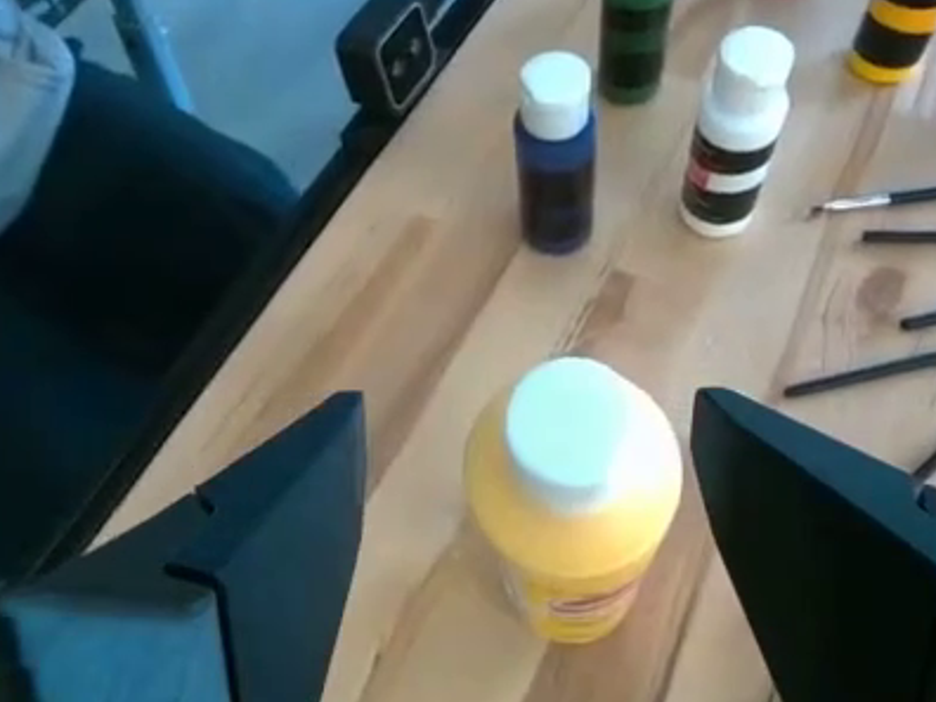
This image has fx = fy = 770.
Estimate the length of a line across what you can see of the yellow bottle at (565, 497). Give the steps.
Actual size ≈ 4.7 cm
Edges: (466, 449), (659, 543)
Size in pixels = √((659 − 466)² + (543 − 449)²) = 215 px
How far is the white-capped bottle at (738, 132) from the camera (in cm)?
29.8
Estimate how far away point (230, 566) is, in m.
0.059
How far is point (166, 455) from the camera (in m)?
0.331
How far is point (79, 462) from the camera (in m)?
0.452
